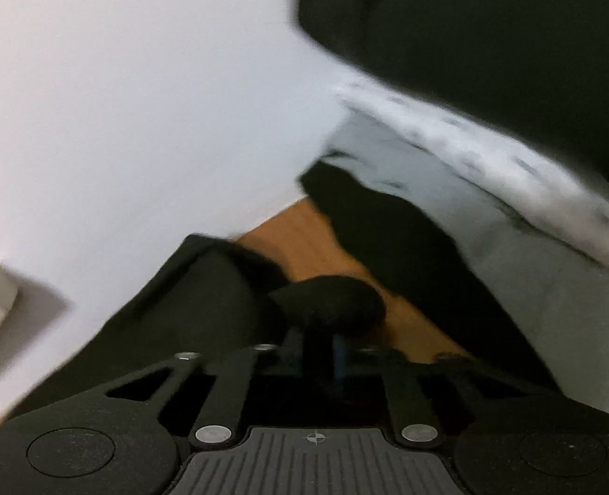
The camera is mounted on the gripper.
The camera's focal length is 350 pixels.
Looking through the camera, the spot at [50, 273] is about 0.202 metres away.
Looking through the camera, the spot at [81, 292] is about 0.217 metres away.
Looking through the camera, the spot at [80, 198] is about 0.188 metres away.
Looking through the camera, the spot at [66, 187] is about 0.180 metres away.
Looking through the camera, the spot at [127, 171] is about 0.191 metres away.
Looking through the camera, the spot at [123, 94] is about 0.167 metres away.
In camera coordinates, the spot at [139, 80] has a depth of 0.166 metres.
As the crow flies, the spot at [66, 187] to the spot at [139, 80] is 0.082 metres.
